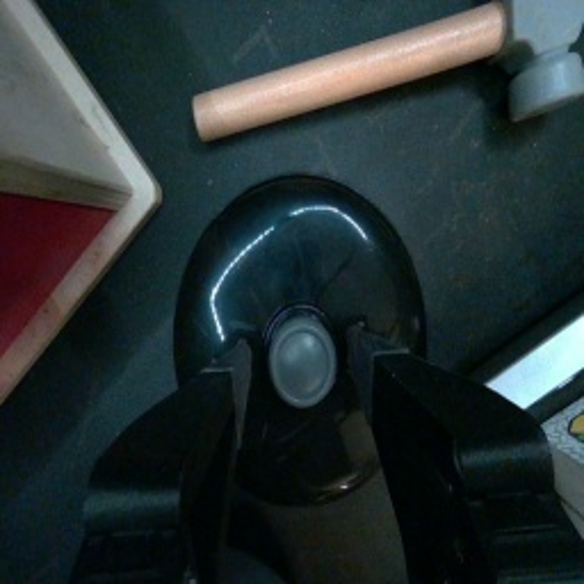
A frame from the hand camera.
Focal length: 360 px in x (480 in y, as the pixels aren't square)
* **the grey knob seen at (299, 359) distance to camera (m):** 0.130
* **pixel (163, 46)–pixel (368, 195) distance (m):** 0.106
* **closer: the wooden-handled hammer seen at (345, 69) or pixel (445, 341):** wooden-handled hammer seen at (345, 69)
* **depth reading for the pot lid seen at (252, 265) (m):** 0.148
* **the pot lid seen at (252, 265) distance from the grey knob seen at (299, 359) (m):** 0.037
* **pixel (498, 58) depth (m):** 0.147
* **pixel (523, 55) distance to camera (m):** 0.141
